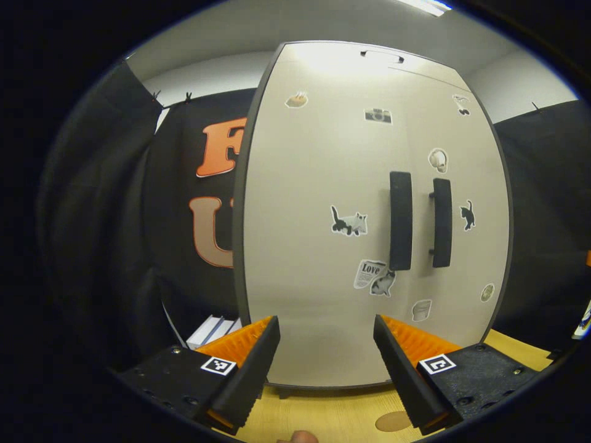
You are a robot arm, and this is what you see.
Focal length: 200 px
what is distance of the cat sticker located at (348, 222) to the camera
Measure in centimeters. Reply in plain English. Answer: The cat sticker located at (348, 222) lies at roughly 24.0cm from the camera.
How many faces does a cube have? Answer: A cube has six faces.
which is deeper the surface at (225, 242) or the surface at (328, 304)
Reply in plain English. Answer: Depth comparison of the surface at (225, 242) and the surface at (328, 304): the farther is the surface at (225, 242).
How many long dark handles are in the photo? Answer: Two
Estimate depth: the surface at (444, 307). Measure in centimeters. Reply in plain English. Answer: The surface at (444, 307) has a depth from the camera of 22.5cm.
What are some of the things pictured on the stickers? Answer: Cats and a camera
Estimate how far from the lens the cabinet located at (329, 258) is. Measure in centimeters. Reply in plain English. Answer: From the viewpoint of this photo, the cabinet located at (329, 258) is 23.8cm away.
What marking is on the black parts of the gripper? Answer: Black and white square markers
